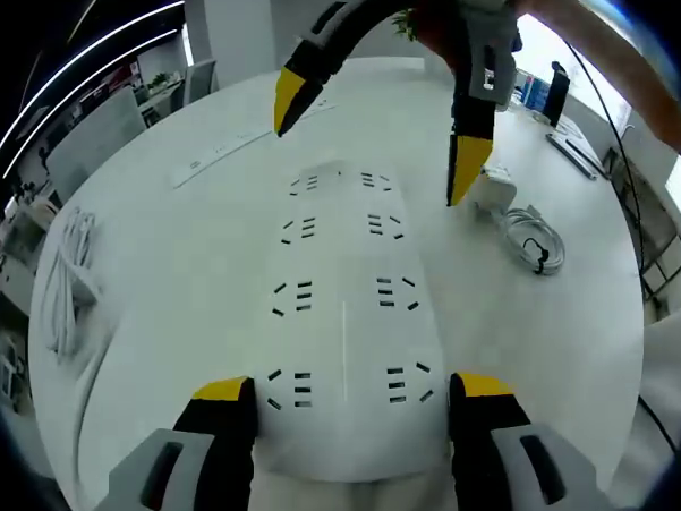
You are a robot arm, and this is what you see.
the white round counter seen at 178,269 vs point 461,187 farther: The white round counter seen at 178,269
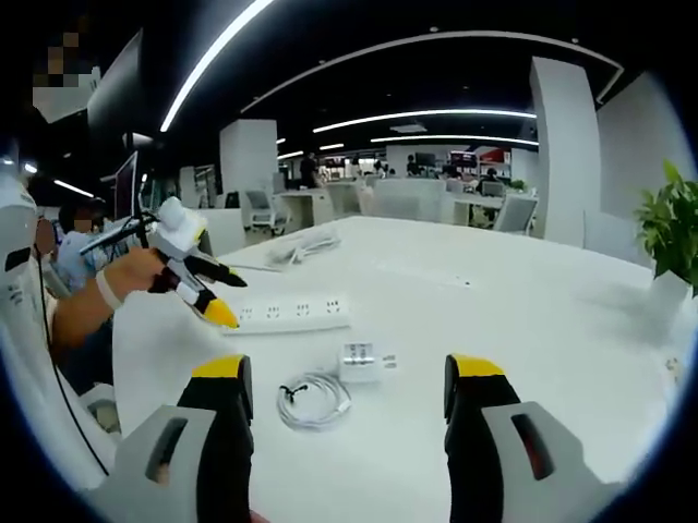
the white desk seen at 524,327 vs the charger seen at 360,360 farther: The white desk
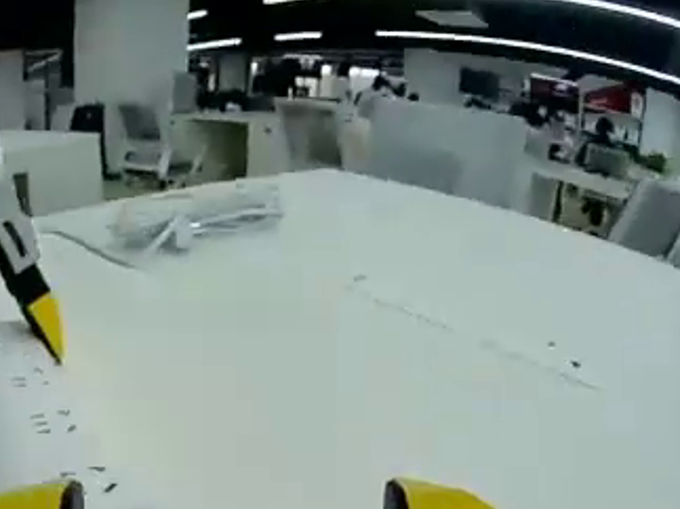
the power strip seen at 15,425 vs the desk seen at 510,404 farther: The desk
